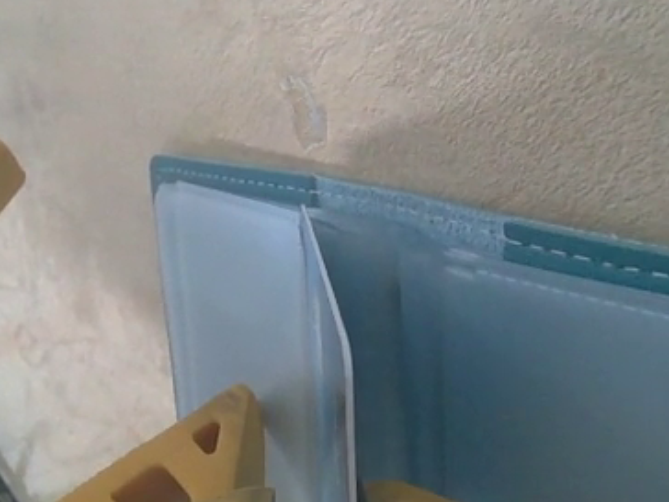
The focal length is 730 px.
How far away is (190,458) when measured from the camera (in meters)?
0.12

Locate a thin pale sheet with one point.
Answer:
(326, 366)

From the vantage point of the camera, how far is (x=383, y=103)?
0.359 feet

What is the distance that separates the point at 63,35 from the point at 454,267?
0.487 ft

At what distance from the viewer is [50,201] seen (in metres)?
0.24

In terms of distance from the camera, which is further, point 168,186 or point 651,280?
point 168,186

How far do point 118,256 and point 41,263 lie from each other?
80 mm

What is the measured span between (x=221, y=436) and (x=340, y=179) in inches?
1.90

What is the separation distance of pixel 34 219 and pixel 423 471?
0.656 feet

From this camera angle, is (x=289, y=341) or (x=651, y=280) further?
(x=289, y=341)

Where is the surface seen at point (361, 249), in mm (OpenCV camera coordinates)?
(4, 0, 118)

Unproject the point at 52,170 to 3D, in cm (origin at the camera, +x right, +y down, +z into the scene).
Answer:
(-9.3, -2.7, 23.6)

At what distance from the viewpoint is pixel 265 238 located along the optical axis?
0.452 ft

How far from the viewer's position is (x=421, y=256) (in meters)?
0.11

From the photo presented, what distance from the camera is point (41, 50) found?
0.716ft

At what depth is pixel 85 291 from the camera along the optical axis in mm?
238

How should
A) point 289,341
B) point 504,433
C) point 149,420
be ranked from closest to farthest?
1. point 504,433
2. point 289,341
3. point 149,420

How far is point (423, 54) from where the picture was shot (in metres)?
0.10
